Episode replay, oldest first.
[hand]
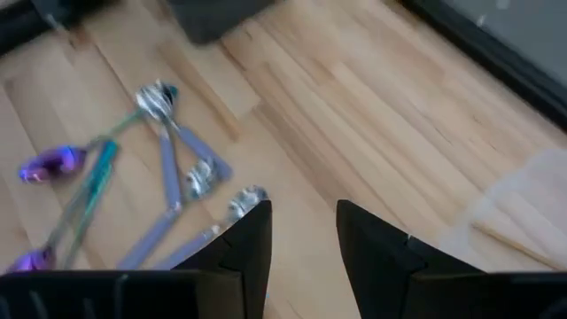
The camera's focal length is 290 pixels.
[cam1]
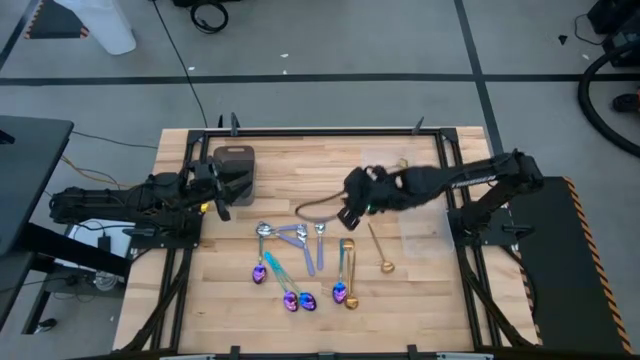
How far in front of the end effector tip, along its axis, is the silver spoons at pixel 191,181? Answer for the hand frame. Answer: For the fingertips to be even with the silver spoons at pixel 191,181, the arm must advance 20.9 centimeters.
